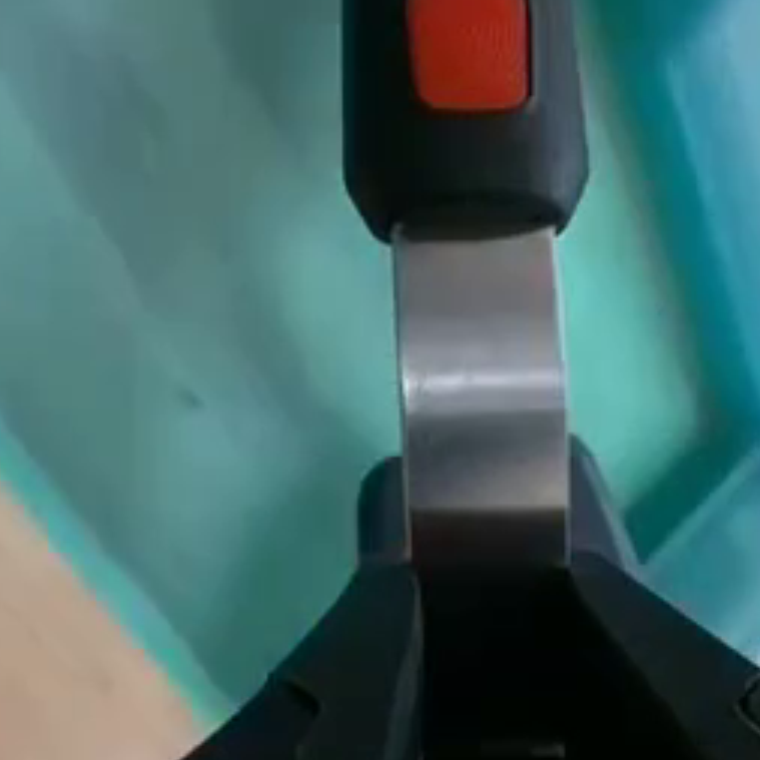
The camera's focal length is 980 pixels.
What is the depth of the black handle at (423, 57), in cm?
10.3
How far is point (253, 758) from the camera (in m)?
0.063
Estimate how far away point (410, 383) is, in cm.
9.9
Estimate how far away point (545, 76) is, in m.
0.100
